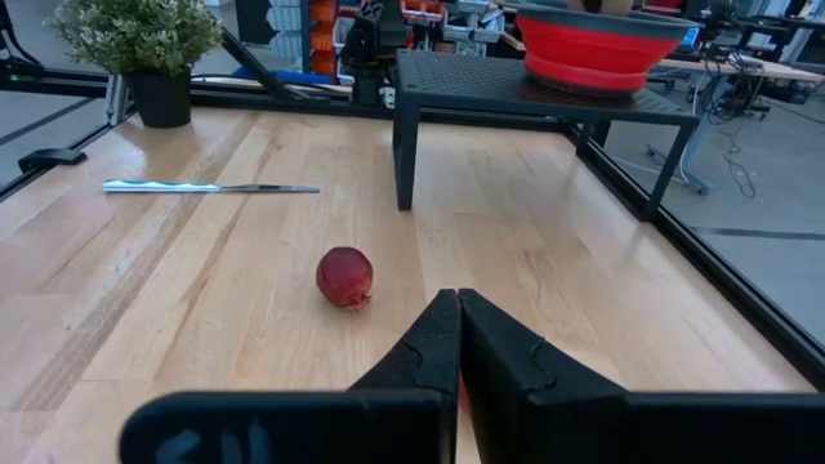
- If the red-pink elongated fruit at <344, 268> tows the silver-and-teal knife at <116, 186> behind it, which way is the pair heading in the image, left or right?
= right
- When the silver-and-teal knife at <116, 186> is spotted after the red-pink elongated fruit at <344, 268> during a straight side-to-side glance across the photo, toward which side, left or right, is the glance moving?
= left
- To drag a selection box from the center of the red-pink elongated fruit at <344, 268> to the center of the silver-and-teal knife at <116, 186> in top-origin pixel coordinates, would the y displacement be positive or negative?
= negative
